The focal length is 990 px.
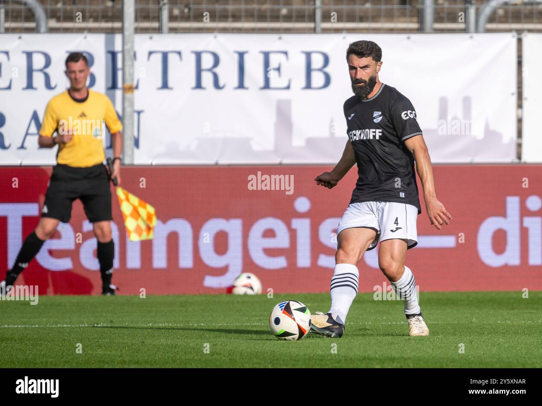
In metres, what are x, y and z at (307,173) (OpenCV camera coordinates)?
(0.42, -0.34, 11.38)

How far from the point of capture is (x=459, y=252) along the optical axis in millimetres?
11313

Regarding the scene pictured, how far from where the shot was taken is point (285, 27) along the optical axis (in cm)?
1277

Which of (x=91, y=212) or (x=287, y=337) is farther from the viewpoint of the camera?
(x=91, y=212)

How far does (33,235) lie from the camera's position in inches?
405

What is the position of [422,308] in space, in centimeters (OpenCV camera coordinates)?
(145, 101, 950)

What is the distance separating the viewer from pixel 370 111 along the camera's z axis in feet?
21.8

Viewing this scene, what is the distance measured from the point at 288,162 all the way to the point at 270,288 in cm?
197

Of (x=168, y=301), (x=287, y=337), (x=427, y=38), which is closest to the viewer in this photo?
(x=287, y=337)

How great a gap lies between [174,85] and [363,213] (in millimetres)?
6415

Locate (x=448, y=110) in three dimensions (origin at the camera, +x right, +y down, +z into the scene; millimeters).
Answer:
(2252, -1177, 12586)

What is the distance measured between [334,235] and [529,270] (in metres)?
2.26

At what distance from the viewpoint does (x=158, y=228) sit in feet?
36.9

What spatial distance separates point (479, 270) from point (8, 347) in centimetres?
640

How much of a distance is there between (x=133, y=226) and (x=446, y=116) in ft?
14.0

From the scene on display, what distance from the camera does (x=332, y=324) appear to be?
6430 millimetres

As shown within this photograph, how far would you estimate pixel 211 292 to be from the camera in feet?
36.9

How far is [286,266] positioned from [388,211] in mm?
4830

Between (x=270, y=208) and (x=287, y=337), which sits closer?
(x=287, y=337)

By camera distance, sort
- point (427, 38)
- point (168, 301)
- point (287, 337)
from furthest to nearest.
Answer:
point (427, 38), point (168, 301), point (287, 337)

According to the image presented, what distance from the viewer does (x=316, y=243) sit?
1130cm

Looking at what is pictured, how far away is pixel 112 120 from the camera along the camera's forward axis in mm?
10804

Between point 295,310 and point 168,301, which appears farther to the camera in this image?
point 168,301
